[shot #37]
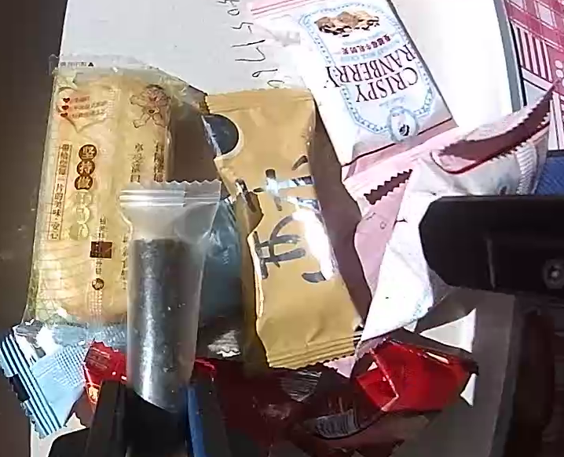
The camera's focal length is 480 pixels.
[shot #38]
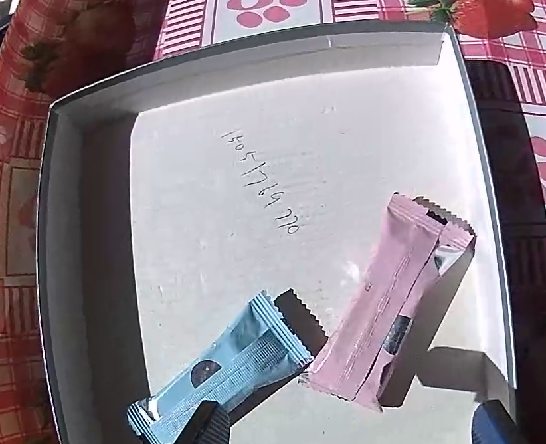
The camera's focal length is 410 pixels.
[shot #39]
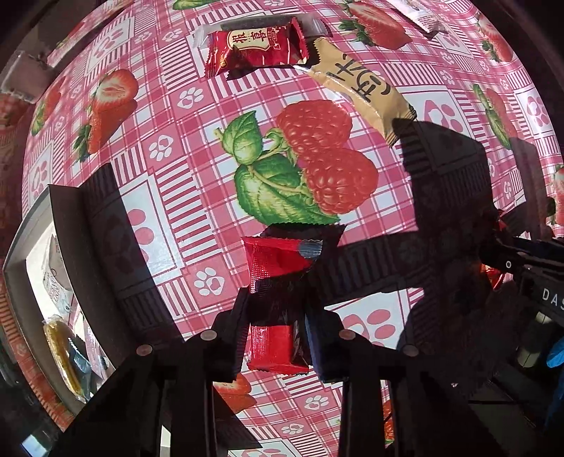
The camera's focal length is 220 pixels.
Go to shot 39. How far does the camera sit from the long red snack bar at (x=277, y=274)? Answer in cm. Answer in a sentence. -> The long red snack bar at (x=277, y=274) is at a depth of 10.7cm.
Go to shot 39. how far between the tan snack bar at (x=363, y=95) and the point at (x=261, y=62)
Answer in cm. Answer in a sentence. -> The distance separating the tan snack bar at (x=363, y=95) and the point at (x=261, y=62) is roughly 6.9cm.
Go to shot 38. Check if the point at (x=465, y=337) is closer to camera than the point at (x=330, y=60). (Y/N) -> Y
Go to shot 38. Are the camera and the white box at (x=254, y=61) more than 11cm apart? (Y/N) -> Y
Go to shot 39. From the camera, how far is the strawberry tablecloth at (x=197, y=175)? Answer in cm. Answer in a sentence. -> The strawberry tablecloth at (x=197, y=175) has a depth from the camera of 12.2cm.
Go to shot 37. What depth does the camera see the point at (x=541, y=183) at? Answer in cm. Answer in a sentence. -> The distance from the camera to the point at (x=541, y=183) is 11.5cm.
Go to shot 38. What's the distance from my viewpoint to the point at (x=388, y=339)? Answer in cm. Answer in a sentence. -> Relative to the camera, the point at (x=388, y=339) sits at a depth of 15.9cm.
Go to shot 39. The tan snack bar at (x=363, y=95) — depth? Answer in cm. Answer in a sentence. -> The distance from the camera to the tan snack bar at (x=363, y=95) is 10.5cm.
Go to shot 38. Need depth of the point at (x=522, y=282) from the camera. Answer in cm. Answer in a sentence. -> In camera coordinates, the point at (x=522, y=282) has a depth of 16.7cm.
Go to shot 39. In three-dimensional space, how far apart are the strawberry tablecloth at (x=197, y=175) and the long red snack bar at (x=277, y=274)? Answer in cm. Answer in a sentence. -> The vector from the strawberry tablecloth at (x=197, y=175) to the long red snack bar at (x=277, y=274) has a length of 7.6cm.
